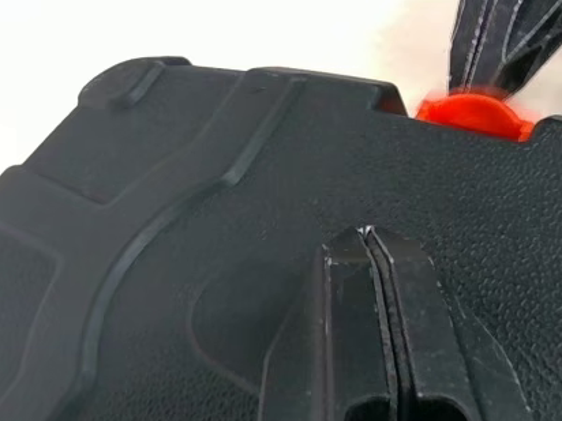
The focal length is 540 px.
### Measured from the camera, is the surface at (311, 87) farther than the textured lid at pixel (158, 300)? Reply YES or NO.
YES.

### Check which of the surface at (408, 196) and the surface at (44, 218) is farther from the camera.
The surface at (44, 218).

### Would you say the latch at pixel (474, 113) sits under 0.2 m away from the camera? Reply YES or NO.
YES.

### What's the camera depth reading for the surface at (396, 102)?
0.140 m.

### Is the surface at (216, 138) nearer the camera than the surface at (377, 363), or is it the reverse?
The surface at (377, 363).

